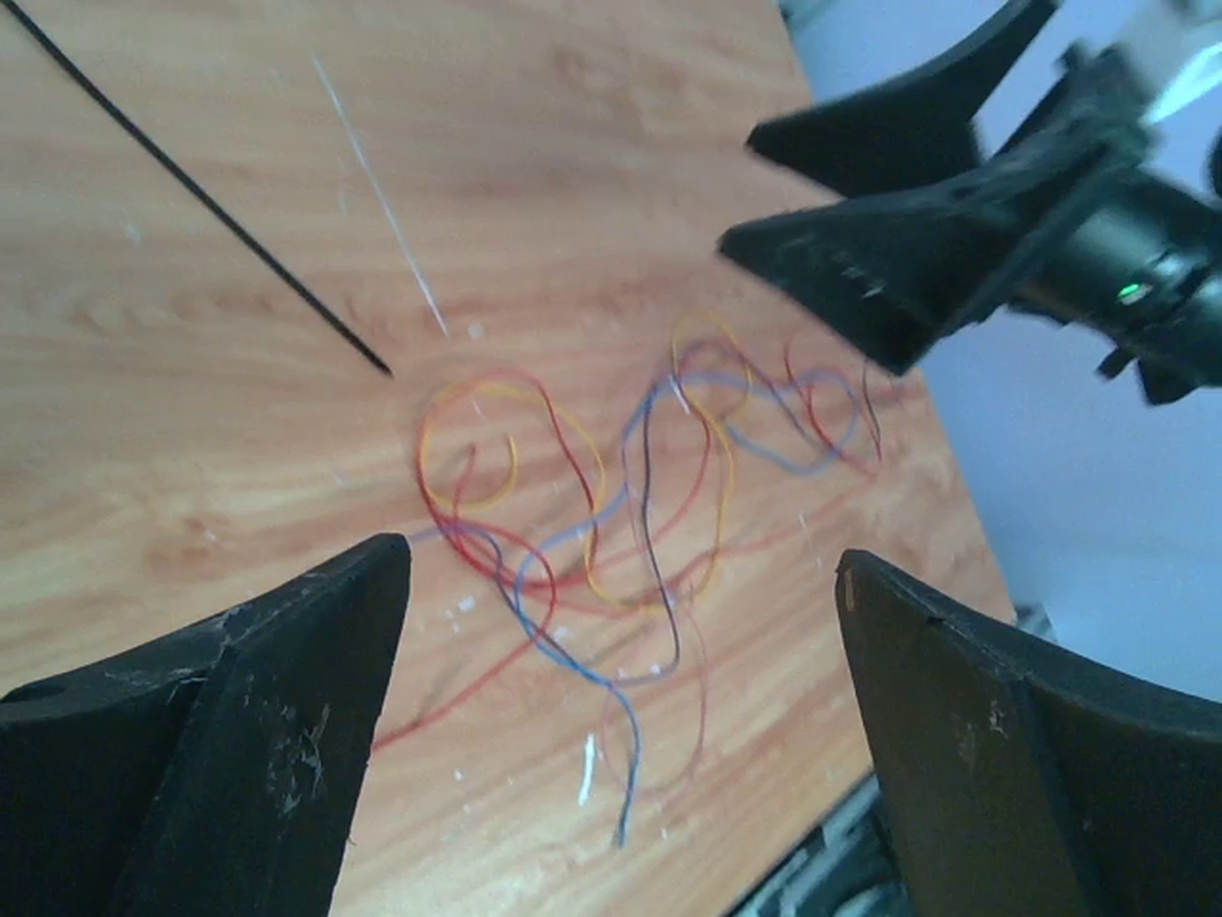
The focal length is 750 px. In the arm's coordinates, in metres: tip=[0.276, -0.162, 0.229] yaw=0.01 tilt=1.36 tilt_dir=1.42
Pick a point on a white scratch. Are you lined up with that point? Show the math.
White scratch: pixel (319, 67)
Where the gripper would land if it went straight down: (306, 679)
Error right in the picture ≈ -0.059 m
Error up in the picture ≈ 0.315 m
Picture right, in the arm's axes = (cos(yaw), sin(yaw)) = (cos(0.01), sin(0.01)) = (1.000, 0.010)
Picture up, in the arm's axes = (-sin(yaw), cos(yaw)) = (-0.010, 1.000)
Move = error right * picture right + error up * picture up = -0.059 * (1.000, 0.010) + 0.315 * (-0.010, 1.000) = (-0.062, 0.314) m
New position = tip + move = (0.276, -0.162) + (-0.062, 0.314) = (0.214, 0.152) m
Distance to move = sqrt((-0.062)^2 + 0.314^2) = 0.320 m
Lined up (within 0.02 m)? 0.320 >= 0.02, so no
